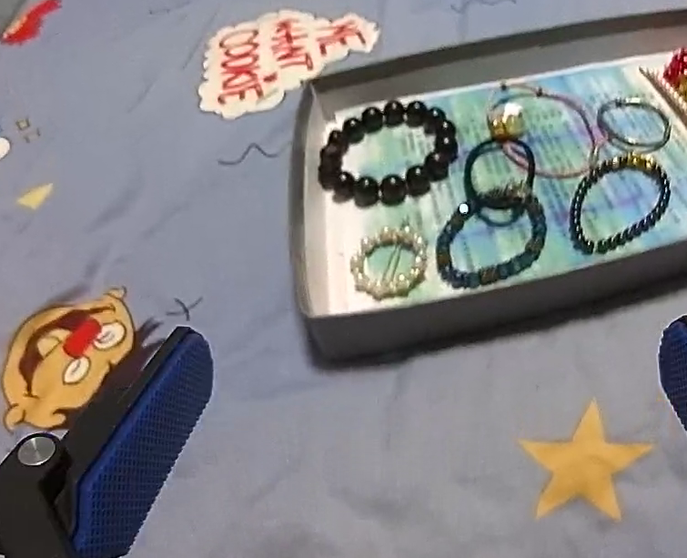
Check: pixel x=204, y=307 nearer than 65 centimetres to camera?
A) No
B) Yes
B
So which is further, pixel x=221, y=27 or pixel x=101, y=197?
A) pixel x=221, y=27
B) pixel x=101, y=197
A
Which one is more in the foreground, pixel x=146, y=293 or pixel x=461, y=364?
A) pixel x=461, y=364
B) pixel x=146, y=293
A
Please report the distance between the lens and pixel x=618, y=98.
A) 19 centimetres
B) 31 centimetres
B
Does the gap between the lens and pixel x=611, y=360 exceed 10 centimetres?
A) No
B) Yes
B
